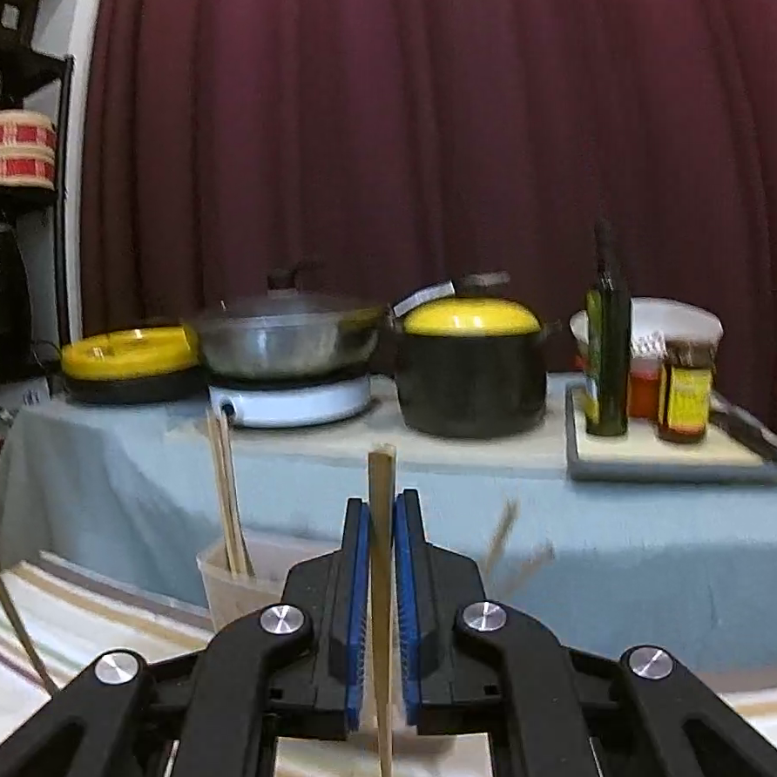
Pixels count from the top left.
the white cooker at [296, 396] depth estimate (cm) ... 72.2
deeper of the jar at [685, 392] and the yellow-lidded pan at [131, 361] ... yellow-lidded pan
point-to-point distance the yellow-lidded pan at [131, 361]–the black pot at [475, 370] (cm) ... 52.9
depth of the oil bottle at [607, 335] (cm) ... 60.0
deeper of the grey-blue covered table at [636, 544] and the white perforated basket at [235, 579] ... grey-blue covered table
